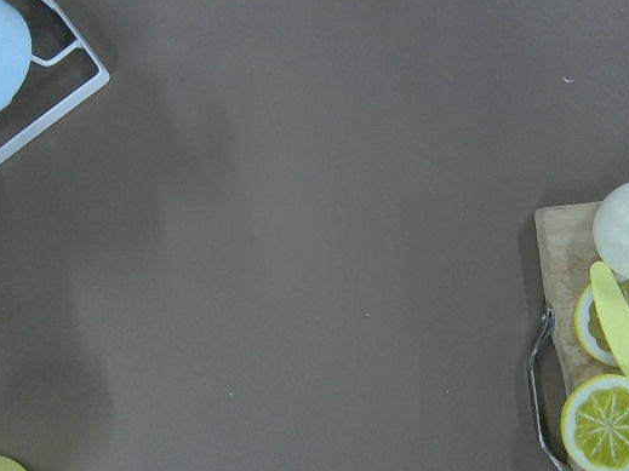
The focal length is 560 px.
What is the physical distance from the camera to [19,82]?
0.941ft

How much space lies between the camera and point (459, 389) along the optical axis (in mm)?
354

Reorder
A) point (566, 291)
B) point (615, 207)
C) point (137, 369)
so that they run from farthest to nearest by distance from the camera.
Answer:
point (137, 369)
point (566, 291)
point (615, 207)

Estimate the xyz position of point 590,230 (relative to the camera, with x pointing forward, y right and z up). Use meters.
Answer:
(0.339, 0.167, 0.003)

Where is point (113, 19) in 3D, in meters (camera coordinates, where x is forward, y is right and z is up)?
(0.373, -0.133, 0.142)

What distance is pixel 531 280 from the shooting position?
356 millimetres

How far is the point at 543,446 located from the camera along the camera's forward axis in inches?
13.62

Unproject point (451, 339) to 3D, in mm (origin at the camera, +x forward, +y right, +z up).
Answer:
(356, 87, -66)

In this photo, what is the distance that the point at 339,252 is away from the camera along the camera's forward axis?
14.20 inches

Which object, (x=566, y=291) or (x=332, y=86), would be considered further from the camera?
(x=332, y=86)

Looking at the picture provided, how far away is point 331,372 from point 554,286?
0.147 meters

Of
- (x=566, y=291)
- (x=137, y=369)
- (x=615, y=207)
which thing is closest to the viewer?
(x=615, y=207)

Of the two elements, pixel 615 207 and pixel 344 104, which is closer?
pixel 615 207

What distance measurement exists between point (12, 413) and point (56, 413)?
2.8cm

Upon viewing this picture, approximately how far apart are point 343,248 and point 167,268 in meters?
0.114

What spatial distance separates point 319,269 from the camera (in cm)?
36.1

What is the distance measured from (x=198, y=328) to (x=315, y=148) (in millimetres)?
138

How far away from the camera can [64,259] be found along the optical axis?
367 mm

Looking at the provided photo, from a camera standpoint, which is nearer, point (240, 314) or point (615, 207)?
point (615, 207)

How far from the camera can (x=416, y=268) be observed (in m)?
0.359

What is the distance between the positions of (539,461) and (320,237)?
19.6cm

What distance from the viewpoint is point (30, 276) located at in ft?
1.205

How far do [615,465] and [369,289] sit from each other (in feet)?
0.563
